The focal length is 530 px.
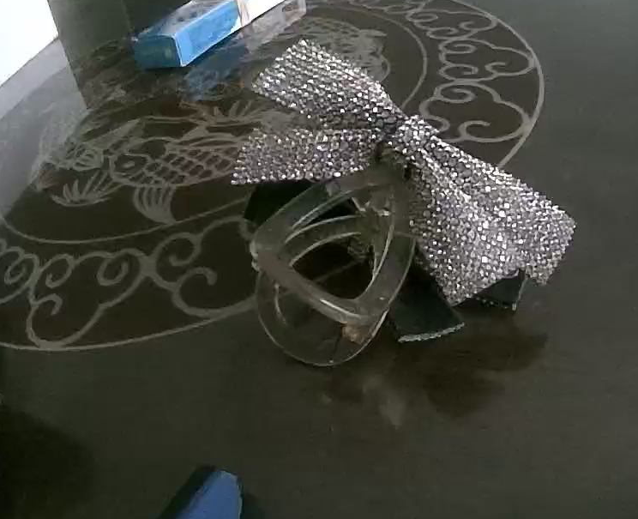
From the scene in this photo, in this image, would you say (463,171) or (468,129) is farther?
(468,129)

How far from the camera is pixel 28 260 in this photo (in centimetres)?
19.2

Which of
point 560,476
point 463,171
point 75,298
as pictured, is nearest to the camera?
point 560,476

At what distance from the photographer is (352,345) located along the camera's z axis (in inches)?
5.16

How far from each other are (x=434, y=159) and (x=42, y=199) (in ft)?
0.619

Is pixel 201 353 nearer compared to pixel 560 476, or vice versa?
pixel 560 476

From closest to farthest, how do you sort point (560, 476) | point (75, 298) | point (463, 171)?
point (560, 476), point (463, 171), point (75, 298)

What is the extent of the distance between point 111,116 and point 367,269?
19.2 centimetres

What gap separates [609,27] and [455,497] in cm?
27.1

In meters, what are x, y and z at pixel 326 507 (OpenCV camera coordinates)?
(0.000, 0.052, 0.104)

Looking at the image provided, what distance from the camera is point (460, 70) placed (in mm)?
222

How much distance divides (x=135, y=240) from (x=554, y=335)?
14.0cm

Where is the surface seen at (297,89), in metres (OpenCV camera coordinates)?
(-0.007, -0.040, 0.121)

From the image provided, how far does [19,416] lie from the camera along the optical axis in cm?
13.9

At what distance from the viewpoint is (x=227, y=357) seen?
0.137 m

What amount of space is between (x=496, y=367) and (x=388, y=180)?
5.1cm

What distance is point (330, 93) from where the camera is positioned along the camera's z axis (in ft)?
0.393

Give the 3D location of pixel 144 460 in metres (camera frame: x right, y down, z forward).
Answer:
(-0.046, 0.048, 0.121)

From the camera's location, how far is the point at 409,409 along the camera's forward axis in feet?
0.378

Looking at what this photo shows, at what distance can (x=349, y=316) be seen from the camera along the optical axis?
0.395ft

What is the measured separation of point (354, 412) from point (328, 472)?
16 mm

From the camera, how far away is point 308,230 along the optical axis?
0.138 m

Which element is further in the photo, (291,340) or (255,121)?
(255,121)
